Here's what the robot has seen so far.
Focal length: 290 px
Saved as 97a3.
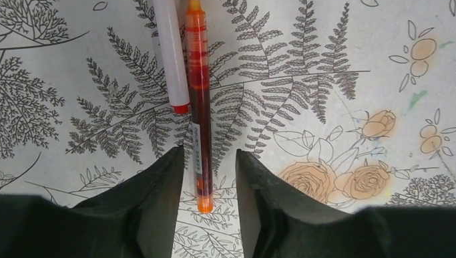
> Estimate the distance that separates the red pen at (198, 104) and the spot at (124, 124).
Approx. 4.1 centimetres
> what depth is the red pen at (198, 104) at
Approx. 14.1 centimetres
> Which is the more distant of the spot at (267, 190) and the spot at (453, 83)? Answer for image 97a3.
The spot at (453, 83)
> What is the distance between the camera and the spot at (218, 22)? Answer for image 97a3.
Approx. 13.0 centimetres
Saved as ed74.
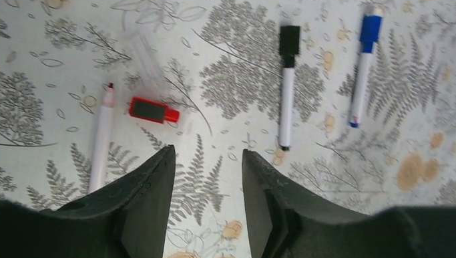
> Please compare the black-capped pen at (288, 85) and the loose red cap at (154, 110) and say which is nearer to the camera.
The loose red cap
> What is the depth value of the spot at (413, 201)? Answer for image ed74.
Approx. 37.2 centimetres
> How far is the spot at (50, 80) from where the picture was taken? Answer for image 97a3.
Approx. 13.1 centimetres
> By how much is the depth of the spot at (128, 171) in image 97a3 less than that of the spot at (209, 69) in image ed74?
5.5 centimetres
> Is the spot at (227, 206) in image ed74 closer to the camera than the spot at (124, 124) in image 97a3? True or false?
False
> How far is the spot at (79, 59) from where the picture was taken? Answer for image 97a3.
Approx. 12.9 centimetres
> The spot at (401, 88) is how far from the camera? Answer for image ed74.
Approx. 31.5 centimetres
